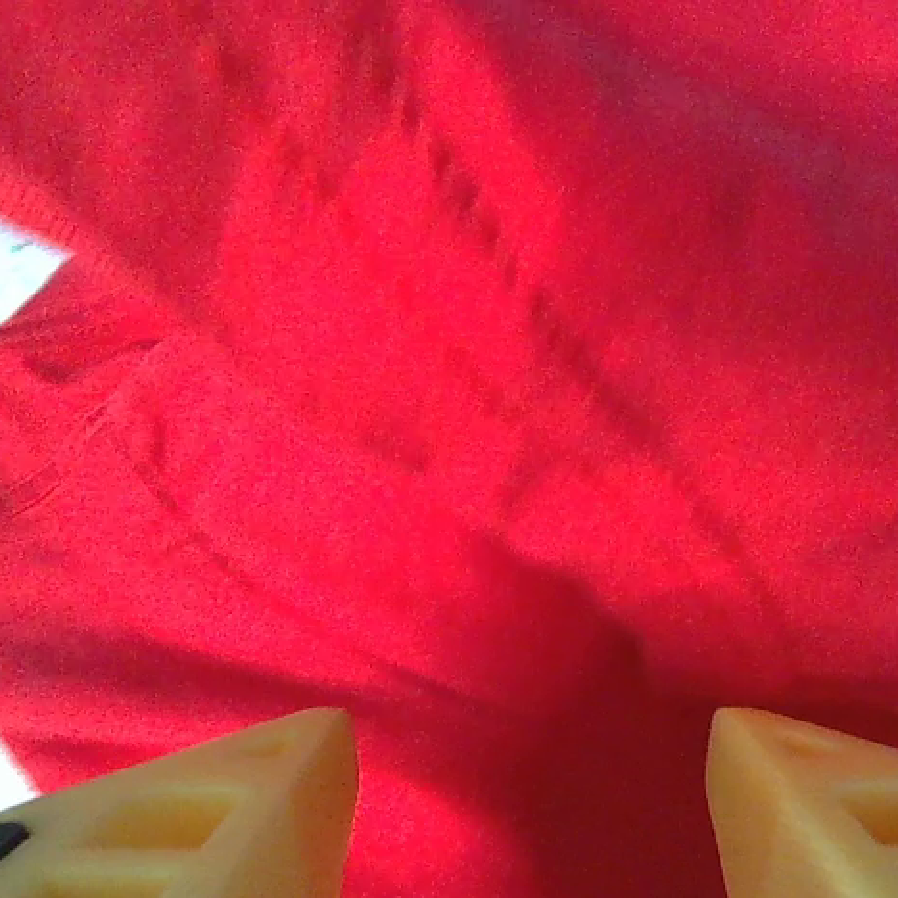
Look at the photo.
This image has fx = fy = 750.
fingertip approach distance the red cloth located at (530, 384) (centimetres): 6
Wrist image vertical direction from the gripper axis for the red cloth: up
